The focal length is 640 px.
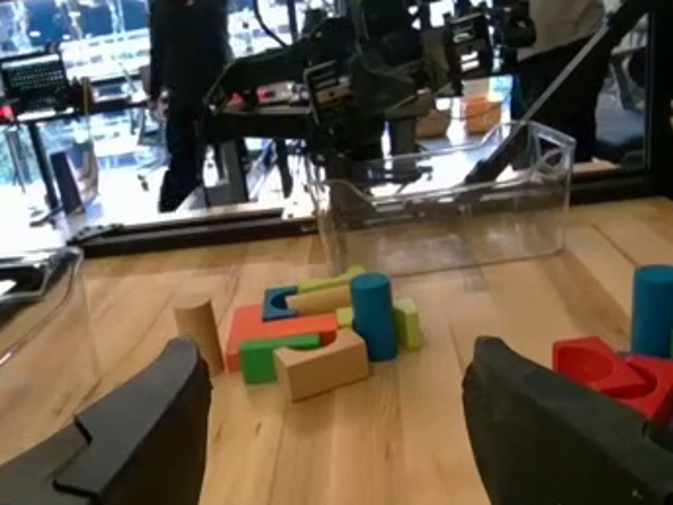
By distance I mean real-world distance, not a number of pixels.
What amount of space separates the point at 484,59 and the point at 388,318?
293mm

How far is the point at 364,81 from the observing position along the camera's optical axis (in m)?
0.588

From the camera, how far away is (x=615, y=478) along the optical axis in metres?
0.068

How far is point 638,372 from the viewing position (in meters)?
0.345

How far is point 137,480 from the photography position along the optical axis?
2.55 inches

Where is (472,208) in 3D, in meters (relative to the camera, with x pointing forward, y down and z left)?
(0.566, -0.038, -0.116)

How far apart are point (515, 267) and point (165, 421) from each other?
481 millimetres

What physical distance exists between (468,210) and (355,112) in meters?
0.145

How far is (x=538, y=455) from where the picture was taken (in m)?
0.082

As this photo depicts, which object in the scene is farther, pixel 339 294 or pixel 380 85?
pixel 380 85

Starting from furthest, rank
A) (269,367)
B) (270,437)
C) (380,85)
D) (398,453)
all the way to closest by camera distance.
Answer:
1. (380,85)
2. (269,367)
3. (270,437)
4. (398,453)

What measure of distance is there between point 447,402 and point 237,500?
0.134 metres

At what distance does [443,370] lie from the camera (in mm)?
410

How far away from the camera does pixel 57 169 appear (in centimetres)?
313.3

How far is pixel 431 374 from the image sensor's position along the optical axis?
0.407m

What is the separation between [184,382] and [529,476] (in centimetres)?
4.7

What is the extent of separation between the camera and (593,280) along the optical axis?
1.590 feet

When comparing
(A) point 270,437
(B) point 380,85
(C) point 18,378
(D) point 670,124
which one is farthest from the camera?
(D) point 670,124

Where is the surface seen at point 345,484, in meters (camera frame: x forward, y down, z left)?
(0.328, 0.120, -0.004)

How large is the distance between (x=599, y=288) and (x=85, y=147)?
307.9cm

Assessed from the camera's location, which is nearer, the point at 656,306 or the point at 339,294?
the point at 656,306

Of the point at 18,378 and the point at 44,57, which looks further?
the point at 44,57

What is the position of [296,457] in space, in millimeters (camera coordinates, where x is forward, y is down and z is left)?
(354, 115, 23)
